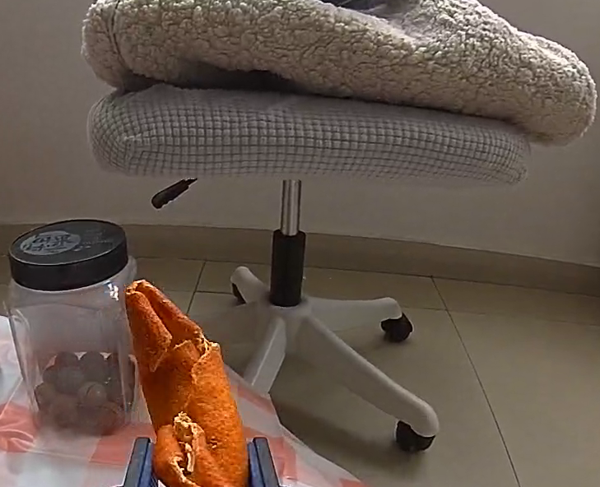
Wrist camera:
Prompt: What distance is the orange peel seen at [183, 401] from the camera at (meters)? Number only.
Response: 0.113

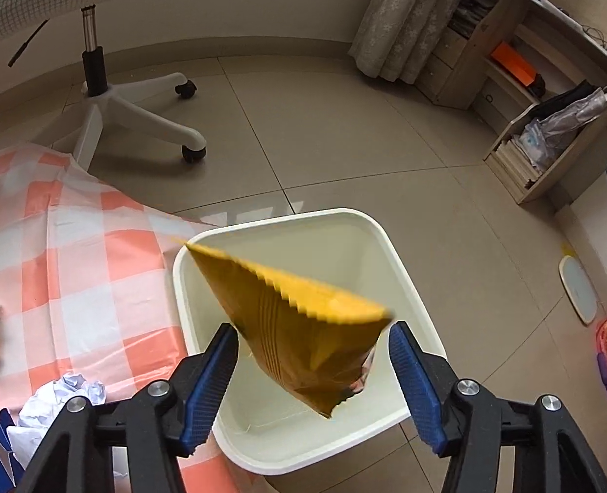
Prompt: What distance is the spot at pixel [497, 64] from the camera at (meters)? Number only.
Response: 0.963

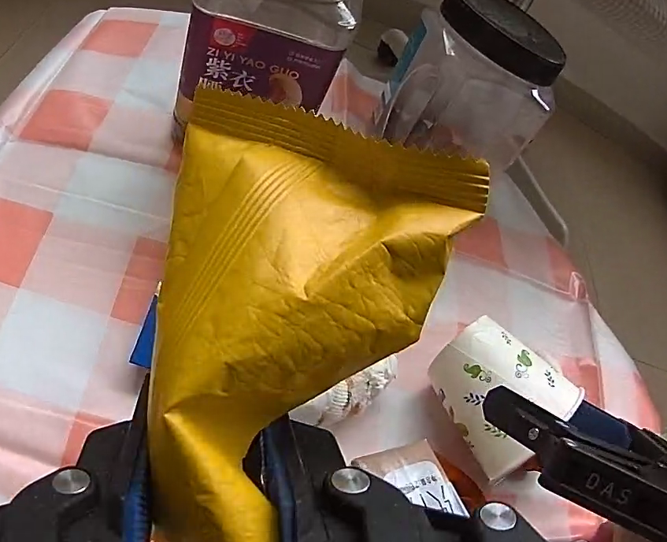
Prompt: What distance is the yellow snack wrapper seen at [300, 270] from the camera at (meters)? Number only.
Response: 0.085

